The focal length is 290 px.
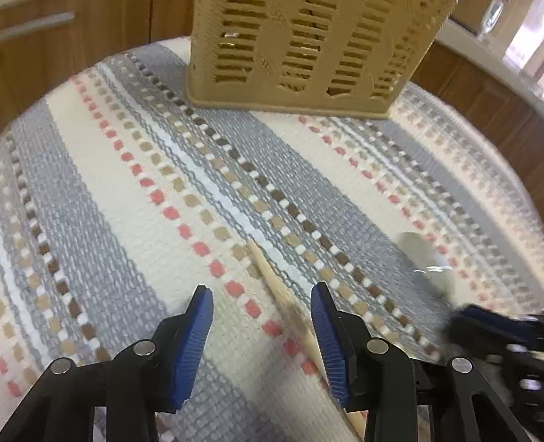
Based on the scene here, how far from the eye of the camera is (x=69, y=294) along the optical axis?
4.34 inches

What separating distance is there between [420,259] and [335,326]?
11.2 centimetres

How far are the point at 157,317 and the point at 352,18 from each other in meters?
0.207

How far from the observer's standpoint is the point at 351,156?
0.205 metres

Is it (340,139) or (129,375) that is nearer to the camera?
(129,375)

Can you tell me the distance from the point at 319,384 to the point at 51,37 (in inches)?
18.60

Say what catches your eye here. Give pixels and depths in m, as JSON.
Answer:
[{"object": "striped woven cloth", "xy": [123, 202], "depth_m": 0.143}, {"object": "wooden chopstick", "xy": [287, 301], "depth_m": 0.137}, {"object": "beige slotted utensil basket", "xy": [311, 28], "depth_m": 0.155}]

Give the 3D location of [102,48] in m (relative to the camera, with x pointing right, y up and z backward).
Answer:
(-0.232, 0.240, -0.299)

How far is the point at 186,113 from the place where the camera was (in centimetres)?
18.9

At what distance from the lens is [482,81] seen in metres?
0.501

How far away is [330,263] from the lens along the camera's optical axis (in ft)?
0.507

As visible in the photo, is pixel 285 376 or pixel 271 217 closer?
pixel 285 376

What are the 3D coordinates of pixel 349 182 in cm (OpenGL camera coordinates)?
(5.2, 2.6, -18.9)

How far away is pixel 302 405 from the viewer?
0.367ft

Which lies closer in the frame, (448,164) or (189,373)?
(189,373)

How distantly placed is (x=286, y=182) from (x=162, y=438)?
0.505 feet

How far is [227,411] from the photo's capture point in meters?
0.104

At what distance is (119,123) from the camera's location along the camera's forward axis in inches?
6.74
